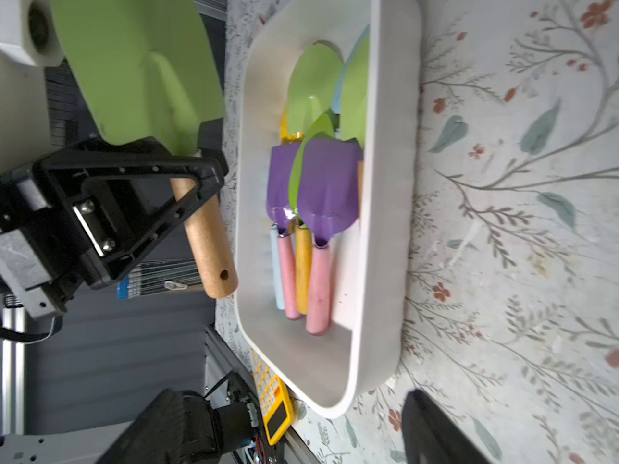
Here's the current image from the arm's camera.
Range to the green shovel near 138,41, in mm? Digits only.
153
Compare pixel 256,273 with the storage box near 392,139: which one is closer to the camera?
storage box near 392,139
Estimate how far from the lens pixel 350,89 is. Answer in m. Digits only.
0.304
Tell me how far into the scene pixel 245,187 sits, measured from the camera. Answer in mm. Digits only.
426
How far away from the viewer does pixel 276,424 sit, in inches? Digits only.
18.0
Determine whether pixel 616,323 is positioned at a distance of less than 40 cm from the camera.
Yep.
